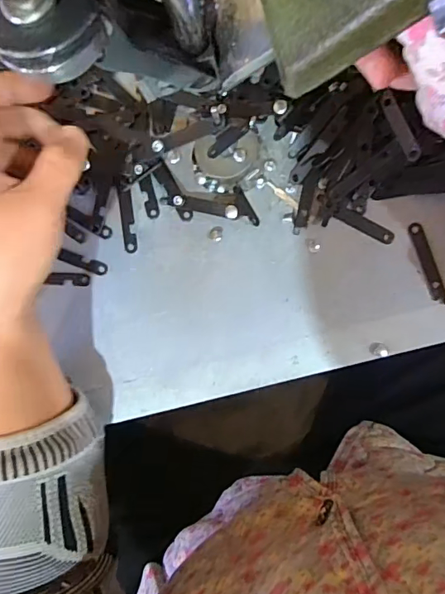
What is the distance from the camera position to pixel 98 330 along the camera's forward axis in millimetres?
319

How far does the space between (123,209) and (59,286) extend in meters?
0.07

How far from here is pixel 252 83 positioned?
301 mm

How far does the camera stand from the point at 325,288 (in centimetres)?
30.3

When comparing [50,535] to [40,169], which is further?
[50,535]

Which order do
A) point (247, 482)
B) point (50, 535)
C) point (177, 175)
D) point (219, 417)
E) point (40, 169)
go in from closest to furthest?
point (40, 169), point (50, 535), point (177, 175), point (247, 482), point (219, 417)

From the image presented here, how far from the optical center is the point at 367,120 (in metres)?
0.29

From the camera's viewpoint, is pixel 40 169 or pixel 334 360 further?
pixel 334 360

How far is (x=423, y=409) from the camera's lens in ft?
1.47

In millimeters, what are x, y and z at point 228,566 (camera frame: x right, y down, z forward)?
(4, 167, 294)

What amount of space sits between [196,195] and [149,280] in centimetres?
6.4

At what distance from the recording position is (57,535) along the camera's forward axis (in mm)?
275

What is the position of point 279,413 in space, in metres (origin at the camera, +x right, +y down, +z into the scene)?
(0.072, 0.148, 0.604)

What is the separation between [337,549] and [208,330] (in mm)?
148

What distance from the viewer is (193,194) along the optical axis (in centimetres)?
31.1

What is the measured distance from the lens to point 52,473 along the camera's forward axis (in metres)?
0.27

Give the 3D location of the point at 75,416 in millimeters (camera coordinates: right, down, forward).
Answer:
(-88, 72, 284)

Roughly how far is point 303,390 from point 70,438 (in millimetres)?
386

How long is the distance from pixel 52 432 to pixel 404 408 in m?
0.33

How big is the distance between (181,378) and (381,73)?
8.26 inches

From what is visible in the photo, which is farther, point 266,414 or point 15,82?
point 266,414

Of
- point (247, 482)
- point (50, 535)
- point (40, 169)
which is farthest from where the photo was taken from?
point (247, 482)

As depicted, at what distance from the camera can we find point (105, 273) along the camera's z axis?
1.046 feet
